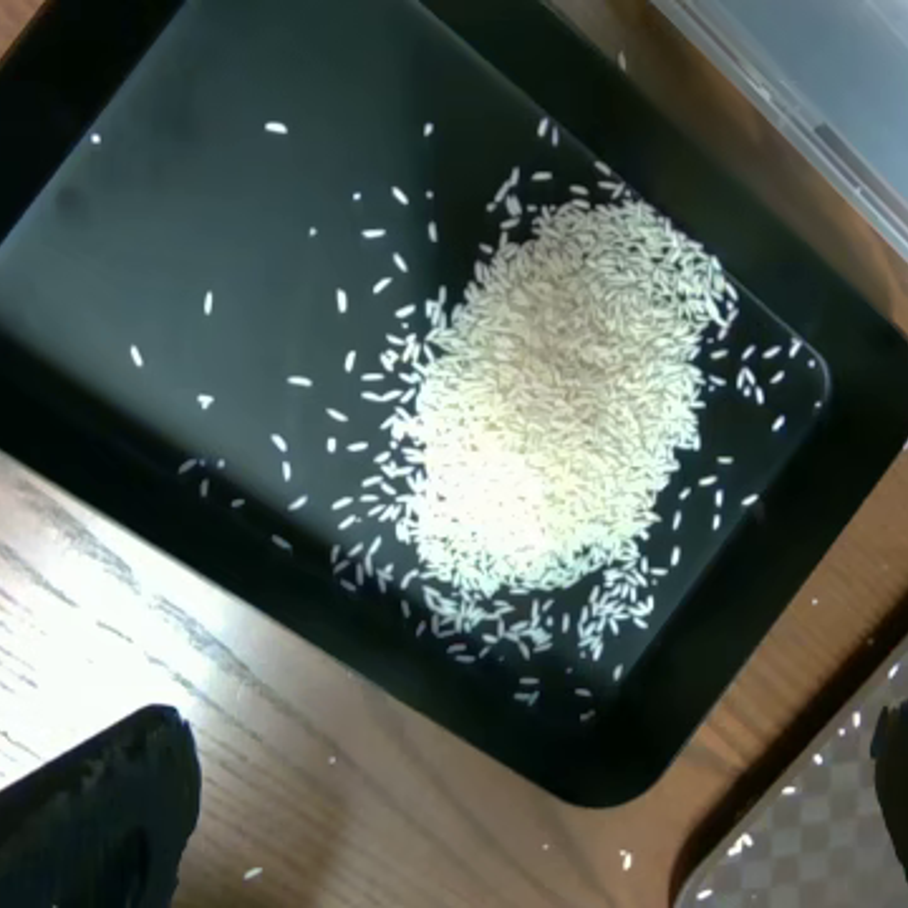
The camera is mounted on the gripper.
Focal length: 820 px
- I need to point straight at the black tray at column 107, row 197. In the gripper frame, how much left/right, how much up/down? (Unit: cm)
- 12.8 centimeters left / 3.4 centimeters up
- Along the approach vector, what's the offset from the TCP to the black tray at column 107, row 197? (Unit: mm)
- 185 millimeters
